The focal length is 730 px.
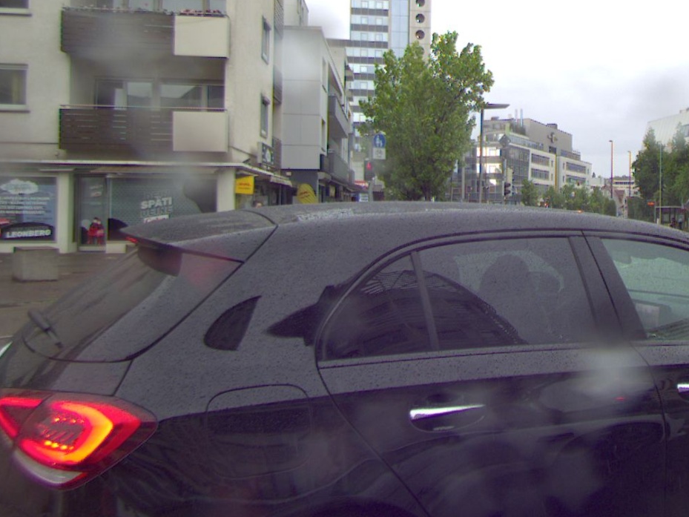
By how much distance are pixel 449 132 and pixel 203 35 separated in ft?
38.6

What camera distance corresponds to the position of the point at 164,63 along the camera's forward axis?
2455 centimetres

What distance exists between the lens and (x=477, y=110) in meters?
31.7

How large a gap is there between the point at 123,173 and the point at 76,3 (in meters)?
4.96

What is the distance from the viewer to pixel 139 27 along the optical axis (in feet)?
74.5

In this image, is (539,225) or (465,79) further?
(465,79)

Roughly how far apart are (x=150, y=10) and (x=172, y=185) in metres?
5.03

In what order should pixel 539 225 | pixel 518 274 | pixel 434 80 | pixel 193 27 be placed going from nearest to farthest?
pixel 539 225 < pixel 518 274 < pixel 193 27 < pixel 434 80

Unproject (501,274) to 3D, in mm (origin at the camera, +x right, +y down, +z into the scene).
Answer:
(672, 70, 3075)

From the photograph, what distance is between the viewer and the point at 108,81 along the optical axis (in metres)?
25.2

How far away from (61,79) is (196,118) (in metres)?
4.07

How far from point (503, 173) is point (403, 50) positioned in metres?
7.85

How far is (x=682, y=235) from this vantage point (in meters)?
2.62

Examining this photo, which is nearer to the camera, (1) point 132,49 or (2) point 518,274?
(2) point 518,274

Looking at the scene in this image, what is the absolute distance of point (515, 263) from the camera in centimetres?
304

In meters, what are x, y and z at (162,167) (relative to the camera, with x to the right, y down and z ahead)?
(-5.21, -2.63, 22.84)

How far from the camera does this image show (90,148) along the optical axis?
76.9 ft

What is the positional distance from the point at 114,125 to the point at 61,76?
2.18 m

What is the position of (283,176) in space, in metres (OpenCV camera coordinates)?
(-2.08, -2.87, 26.98)

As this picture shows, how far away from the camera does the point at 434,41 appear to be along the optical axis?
30807mm

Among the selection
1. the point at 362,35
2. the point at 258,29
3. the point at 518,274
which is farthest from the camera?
the point at 258,29

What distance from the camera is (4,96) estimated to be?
77.0ft
